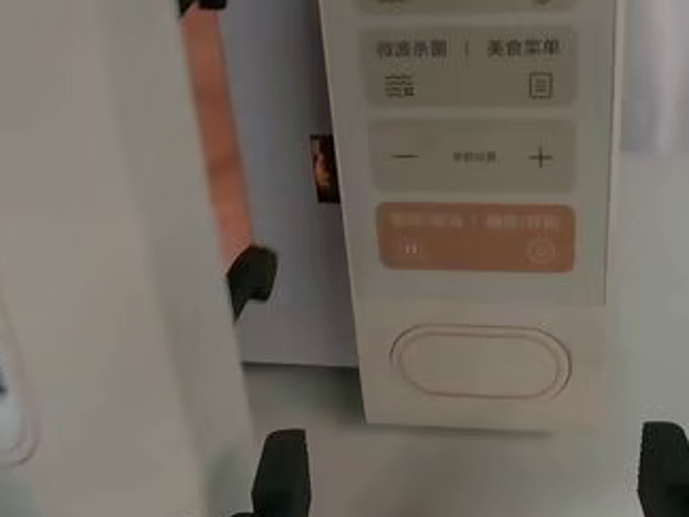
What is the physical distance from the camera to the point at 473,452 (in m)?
0.29

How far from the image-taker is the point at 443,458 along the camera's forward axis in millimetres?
292

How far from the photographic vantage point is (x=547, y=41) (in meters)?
0.21

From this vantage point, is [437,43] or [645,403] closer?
[437,43]

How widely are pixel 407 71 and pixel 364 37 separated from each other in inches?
0.58

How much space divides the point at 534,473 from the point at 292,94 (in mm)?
148

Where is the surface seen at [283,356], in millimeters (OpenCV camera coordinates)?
(-22, 36, 321)

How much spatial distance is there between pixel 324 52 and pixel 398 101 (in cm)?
3.0

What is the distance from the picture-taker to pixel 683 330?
0.34 metres

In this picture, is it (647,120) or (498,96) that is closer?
(498,96)

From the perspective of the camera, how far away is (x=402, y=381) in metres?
0.28

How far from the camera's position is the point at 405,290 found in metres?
0.26

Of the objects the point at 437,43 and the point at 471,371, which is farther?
the point at 471,371

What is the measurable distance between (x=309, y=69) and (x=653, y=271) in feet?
0.68

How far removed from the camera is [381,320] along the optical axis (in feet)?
0.88

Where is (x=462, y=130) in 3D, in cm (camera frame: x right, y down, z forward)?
(3.3, -3.5, 22.9)

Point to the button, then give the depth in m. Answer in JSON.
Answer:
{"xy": [479, 360], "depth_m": 0.268}

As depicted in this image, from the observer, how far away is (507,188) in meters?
0.23
